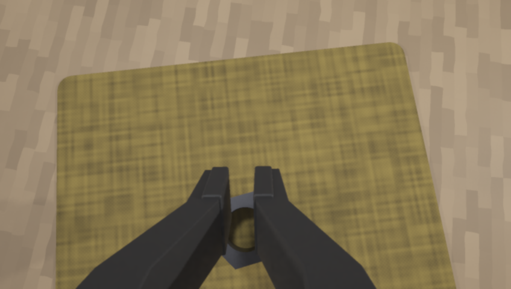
The gripper is lined up with the spot at pixel <369, 88> once it moves 0.081 m to the right and 0.029 m up.
With the gripper as reference, the spot at pixel <99, 6> sits to the left.
Relative to the camera, the spot at pixel <99, 6> sits at a depth of 0.235 m.
The lateral offset of the spot at pixel <454, 140> from the gripper fingertips is 0.136 m to the right.
To aim directly at the spot at pixel <99, 6>, the end effector must shift, in its own camera frame, up.
Counting only the direction the gripper points, the spot at pixel <369, 88> is ahead of the jaw tips by 0.096 m.
The fingertips would draw even with the spot at pixel <454, 140> after a forward move of 0.079 m.
